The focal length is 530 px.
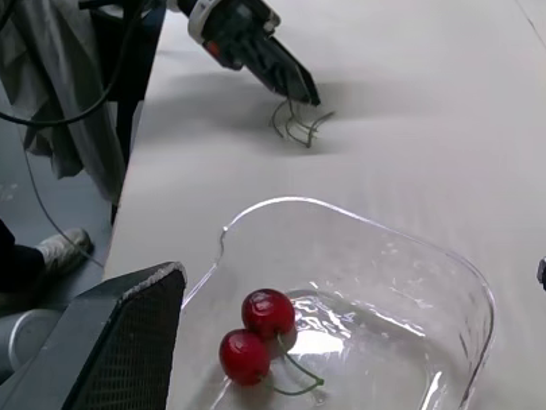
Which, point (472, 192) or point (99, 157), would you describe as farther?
point (99, 157)

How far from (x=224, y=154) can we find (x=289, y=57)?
9.6 centimetres

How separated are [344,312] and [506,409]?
0.356ft

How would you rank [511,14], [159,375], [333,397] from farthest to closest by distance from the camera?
[511,14] > [333,397] > [159,375]

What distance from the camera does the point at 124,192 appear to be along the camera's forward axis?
42.7 cm

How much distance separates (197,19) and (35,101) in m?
0.81

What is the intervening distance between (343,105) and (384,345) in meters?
0.23

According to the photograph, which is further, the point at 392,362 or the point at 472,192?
the point at 472,192

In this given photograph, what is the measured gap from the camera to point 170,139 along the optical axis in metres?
0.46

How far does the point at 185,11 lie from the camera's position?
451 millimetres

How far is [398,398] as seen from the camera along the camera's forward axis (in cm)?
28.6

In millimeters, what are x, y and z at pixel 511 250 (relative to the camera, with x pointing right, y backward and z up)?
(160, -344, -30)

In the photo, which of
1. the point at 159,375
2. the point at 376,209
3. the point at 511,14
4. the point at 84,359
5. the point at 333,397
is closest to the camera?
the point at 84,359

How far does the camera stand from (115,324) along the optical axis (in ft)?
0.23

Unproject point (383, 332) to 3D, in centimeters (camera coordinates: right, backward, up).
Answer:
(6.7, -31.5, -7.8)

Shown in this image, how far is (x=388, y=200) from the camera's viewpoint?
0.39 m

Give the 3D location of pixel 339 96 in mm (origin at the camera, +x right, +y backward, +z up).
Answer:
(59, -474, 96)

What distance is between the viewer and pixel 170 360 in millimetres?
92

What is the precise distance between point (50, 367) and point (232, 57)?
41.5 centimetres

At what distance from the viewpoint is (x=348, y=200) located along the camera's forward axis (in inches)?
15.41

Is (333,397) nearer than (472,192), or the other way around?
(333,397)

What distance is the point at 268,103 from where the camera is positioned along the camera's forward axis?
0.48 metres
